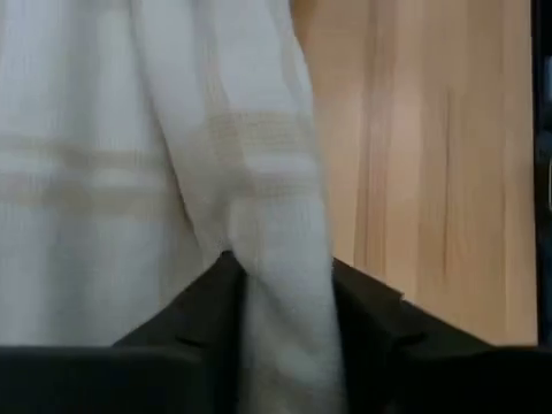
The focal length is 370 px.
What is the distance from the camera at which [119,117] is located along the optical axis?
0.108 meters

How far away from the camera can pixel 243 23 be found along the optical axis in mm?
113

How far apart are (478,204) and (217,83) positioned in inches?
7.65

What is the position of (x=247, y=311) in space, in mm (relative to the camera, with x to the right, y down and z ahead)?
(-7, 25, 90)

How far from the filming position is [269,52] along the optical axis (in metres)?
0.111

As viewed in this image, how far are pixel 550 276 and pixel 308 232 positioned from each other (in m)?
0.278

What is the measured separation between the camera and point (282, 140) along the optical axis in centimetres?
10.0

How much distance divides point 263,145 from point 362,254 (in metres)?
0.091

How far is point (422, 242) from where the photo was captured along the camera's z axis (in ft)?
0.652

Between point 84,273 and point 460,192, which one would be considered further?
point 460,192

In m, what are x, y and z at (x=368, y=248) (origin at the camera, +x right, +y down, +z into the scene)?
(0.041, 0.019, 0.173)

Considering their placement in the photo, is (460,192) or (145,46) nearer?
(145,46)

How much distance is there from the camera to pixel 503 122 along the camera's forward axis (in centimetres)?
26.6

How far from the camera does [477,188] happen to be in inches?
9.36

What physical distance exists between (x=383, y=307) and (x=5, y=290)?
9.0 centimetres

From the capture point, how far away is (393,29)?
200 mm

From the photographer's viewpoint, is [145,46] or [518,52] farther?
[518,52]

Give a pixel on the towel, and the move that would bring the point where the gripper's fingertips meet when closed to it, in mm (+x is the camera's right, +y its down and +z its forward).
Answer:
(282,301), offset (1, 1, -25)
